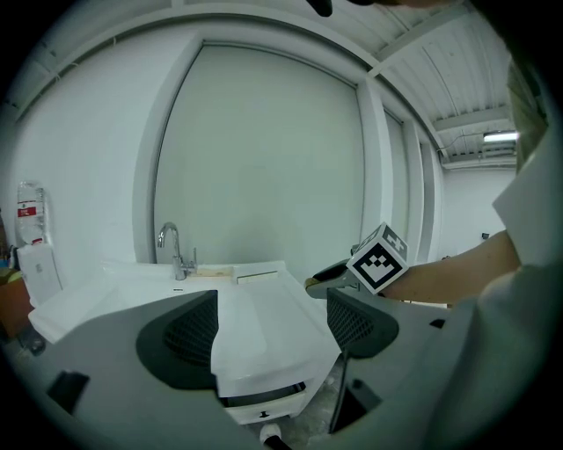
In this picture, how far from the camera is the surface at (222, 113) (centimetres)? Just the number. 61.6
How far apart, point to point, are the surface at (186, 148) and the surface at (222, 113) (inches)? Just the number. 11.7
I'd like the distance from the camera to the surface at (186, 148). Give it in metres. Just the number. 0.587
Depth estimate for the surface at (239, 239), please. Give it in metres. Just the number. 0.739
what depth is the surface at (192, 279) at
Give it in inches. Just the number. 19.5
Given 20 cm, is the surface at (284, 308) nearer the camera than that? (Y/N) N
